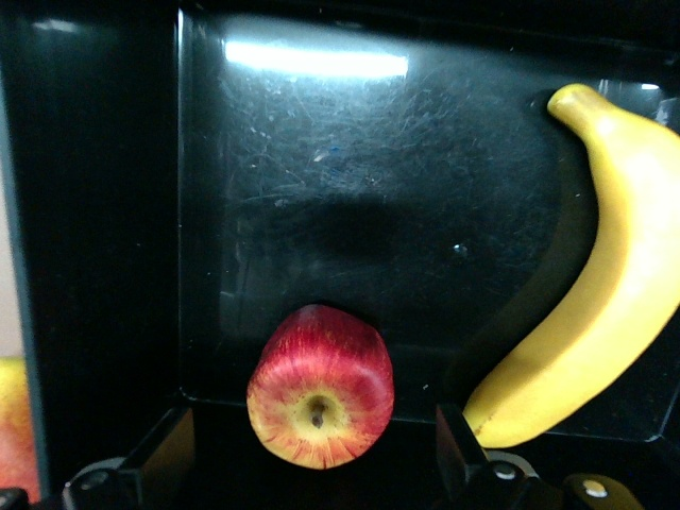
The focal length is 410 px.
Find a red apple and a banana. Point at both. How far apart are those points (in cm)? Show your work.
Red apple: pixel (320, 387), depth ≈ 17.3 cm
Banana: pixel (607, 309), depth ≈ 19.2 cm
Difference in the image plane ≈ 13.7 cm
Depth difference = 19.2 − 17.3 = 1.9 cm
Distance = √(difference in the image plane² + depth difference²) = √(13.7² + 1.9²) = 13.8 cm
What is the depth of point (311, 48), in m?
0.192
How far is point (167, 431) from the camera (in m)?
0.130
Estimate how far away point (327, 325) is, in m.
0.190
